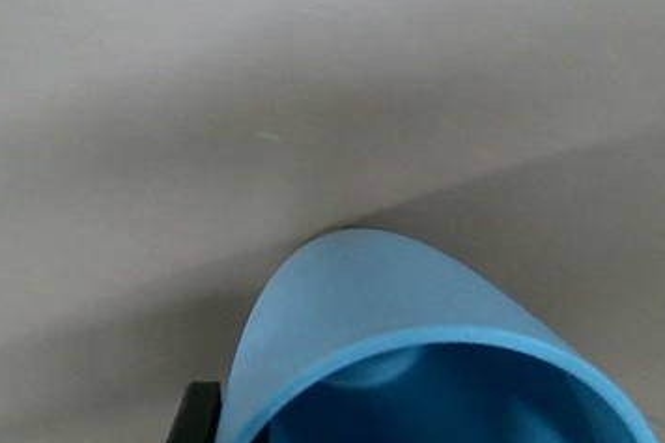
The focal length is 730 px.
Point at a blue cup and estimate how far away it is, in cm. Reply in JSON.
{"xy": [514, 404], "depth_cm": 18.0}
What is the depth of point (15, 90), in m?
0.218
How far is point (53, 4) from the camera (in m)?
0.213
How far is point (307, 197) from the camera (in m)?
0.223
